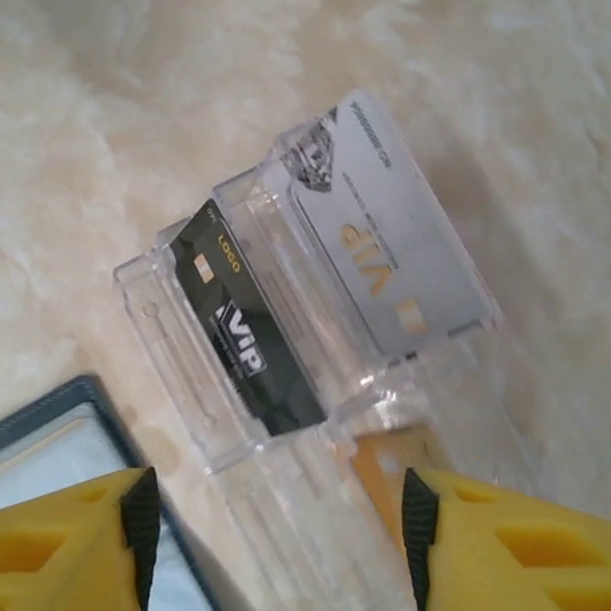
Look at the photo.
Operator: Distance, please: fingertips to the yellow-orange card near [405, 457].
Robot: 0.10m
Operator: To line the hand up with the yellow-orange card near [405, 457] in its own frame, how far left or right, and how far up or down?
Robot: 0.04m right; 0.06m down
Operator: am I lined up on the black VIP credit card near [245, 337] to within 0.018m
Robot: no
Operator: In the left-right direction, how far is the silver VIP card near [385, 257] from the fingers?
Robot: 0.04m right
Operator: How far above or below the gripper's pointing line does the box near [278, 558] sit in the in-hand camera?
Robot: 0.15m down
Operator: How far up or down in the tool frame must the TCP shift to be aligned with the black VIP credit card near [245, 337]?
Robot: 0.03m down
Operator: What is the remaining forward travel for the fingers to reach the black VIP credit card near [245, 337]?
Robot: 0.11m
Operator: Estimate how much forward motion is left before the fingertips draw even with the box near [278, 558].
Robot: 0.10m
